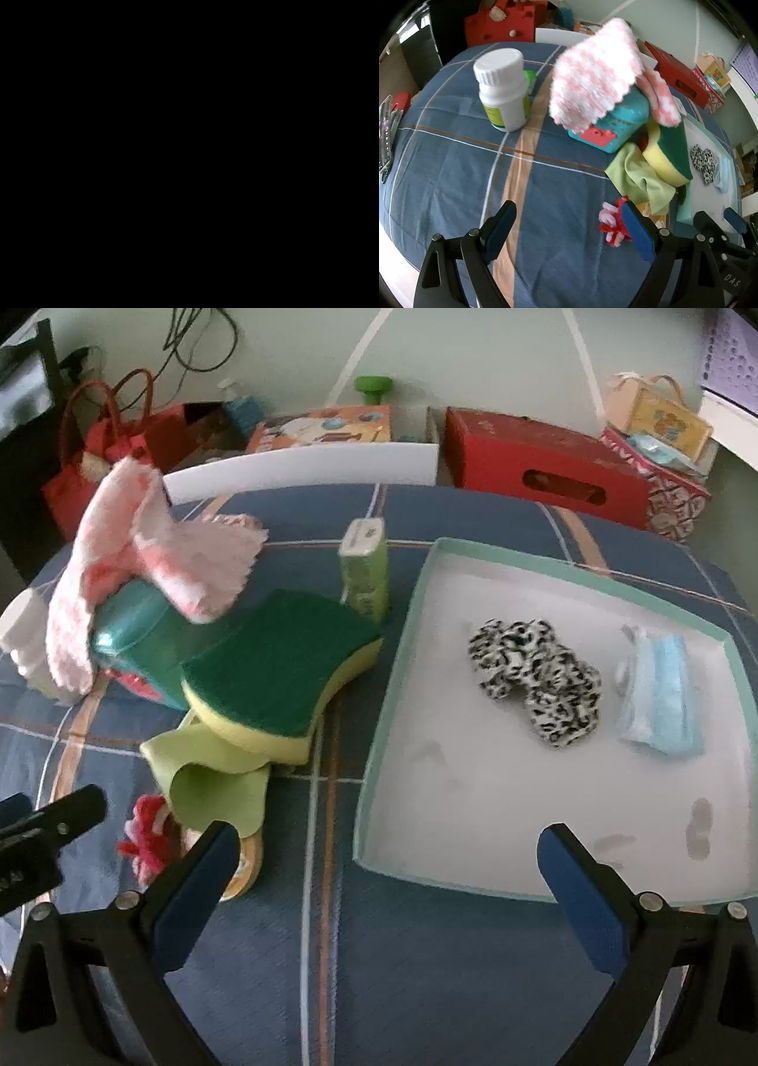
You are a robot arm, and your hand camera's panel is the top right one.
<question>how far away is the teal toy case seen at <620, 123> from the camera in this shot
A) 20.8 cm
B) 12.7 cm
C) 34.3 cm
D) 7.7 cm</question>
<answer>B)</answer>
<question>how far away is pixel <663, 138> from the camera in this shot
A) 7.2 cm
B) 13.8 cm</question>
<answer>B)</answer>
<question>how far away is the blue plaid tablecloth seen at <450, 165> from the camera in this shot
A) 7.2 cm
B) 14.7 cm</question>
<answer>B)</answer>
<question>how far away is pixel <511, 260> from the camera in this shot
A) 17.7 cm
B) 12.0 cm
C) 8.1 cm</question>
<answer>B)</answer>
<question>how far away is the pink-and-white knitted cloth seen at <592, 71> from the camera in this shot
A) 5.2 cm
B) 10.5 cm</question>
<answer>B)</answer>
